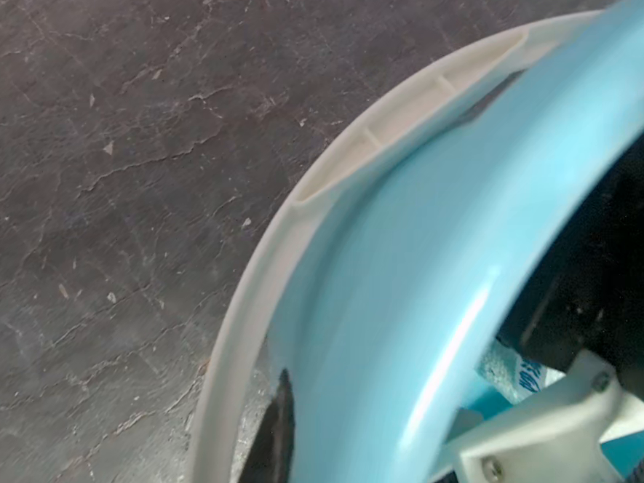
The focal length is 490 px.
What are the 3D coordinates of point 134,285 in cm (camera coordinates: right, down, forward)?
(-9.0, 1.8, 24.3)

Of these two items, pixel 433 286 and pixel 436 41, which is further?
pixel 436 41

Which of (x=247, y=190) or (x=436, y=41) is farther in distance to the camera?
(x=436, y=41)

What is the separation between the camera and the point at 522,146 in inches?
2.34

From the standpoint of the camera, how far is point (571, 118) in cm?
5.9

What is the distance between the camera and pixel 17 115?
230 mm

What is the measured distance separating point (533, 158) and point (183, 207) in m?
0.211

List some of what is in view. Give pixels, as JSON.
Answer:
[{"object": "white handle", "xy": [309, 193]}]

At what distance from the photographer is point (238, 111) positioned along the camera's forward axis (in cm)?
25.2

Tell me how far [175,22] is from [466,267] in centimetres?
23.5

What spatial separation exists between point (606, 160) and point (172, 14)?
24.0cm

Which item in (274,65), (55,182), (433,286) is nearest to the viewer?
(433,286)

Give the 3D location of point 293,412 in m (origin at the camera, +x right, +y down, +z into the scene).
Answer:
(-0.004, 0.025, 0.082)

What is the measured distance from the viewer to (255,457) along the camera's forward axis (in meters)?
0.078

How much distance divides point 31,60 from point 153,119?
63 millimetres

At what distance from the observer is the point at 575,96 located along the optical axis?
0.059m

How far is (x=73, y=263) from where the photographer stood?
9.32 inches

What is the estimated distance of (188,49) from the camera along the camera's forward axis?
24.6 cm
